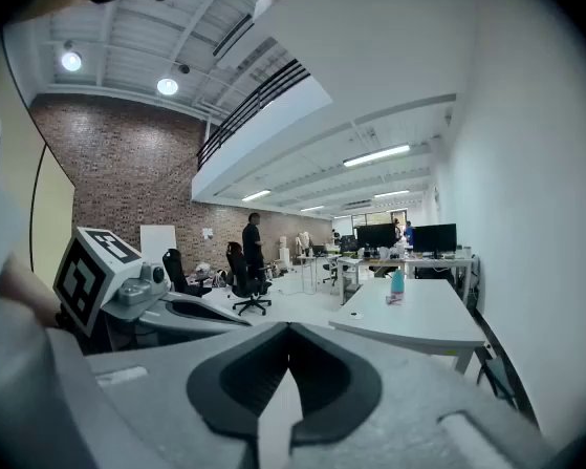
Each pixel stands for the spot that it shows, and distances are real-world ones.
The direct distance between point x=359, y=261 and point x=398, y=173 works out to 3.39 m.
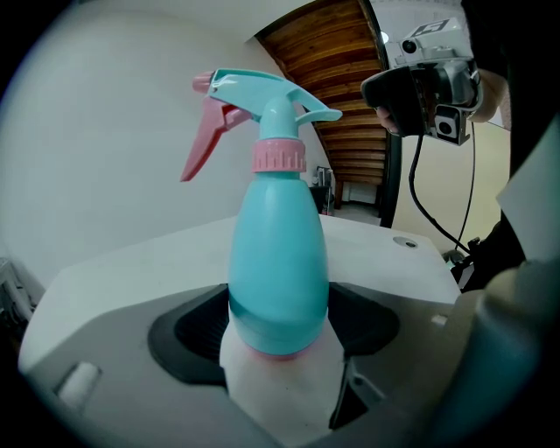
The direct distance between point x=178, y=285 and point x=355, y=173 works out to 3.26 m.
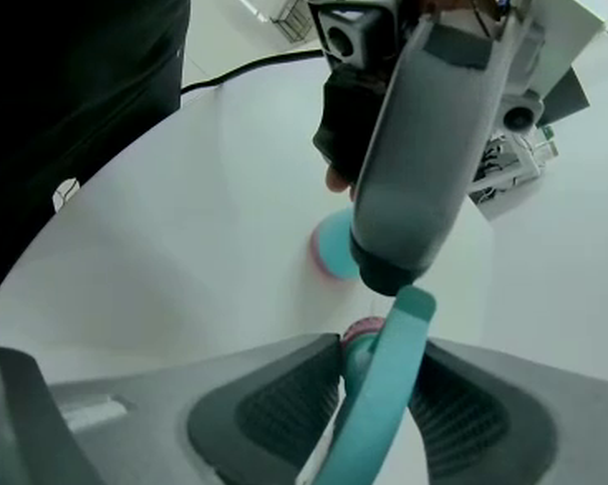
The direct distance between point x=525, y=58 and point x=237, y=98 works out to 0.28 m.
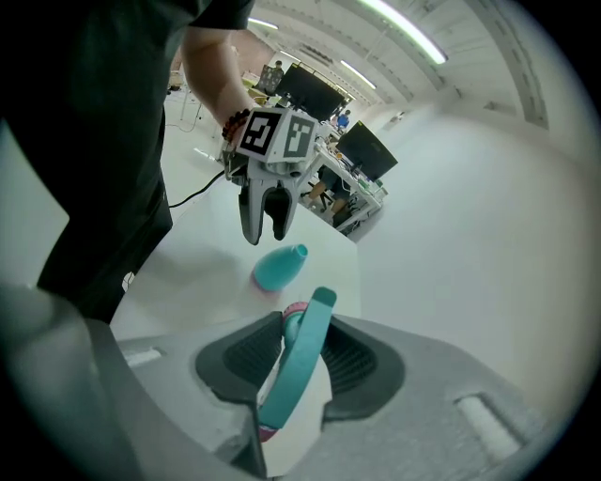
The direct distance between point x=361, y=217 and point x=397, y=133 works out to 1.43 m.
